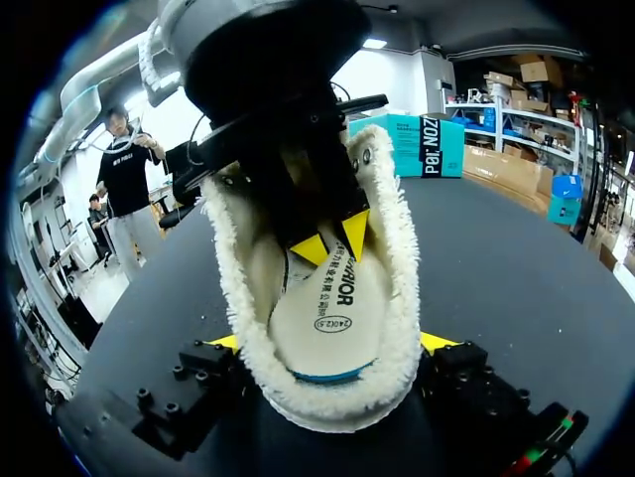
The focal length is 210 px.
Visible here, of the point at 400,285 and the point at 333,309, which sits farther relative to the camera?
the point at 333,309

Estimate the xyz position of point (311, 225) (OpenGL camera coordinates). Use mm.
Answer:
(-12, 16, -119)

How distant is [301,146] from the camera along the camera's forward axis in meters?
0.106

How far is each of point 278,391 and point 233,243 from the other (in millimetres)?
66

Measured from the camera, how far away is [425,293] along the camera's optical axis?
135mm

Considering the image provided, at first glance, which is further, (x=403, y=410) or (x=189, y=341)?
(x=189, y=341)

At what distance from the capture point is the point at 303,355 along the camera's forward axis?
0.073m

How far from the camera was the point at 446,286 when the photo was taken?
13.8 centimetres

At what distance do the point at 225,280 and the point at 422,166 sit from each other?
0.470 m

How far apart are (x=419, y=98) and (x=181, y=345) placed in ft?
13.177

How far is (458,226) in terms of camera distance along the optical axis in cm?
21.9

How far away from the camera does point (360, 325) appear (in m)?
0.083

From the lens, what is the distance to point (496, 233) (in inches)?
7.87

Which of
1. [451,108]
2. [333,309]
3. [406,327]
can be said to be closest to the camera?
[406,327]

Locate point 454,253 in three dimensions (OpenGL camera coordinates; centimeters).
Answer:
(11.7, 0.0, -17.2)

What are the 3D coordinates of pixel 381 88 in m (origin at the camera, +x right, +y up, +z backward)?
(0.819, 2.674, -2.539)

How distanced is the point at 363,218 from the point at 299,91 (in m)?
0.083

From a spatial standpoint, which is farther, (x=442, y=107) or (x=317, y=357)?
(x=442, y=107)

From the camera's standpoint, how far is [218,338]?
0.378 feet

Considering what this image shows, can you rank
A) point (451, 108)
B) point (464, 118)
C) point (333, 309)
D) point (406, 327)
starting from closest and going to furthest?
1. point (406, 327)
2. point (333, 309)
3. point (464, 118)
4. point (451, 108)

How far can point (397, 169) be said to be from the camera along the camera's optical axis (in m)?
0.414

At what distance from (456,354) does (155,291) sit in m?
0.252

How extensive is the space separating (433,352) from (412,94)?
3931mm
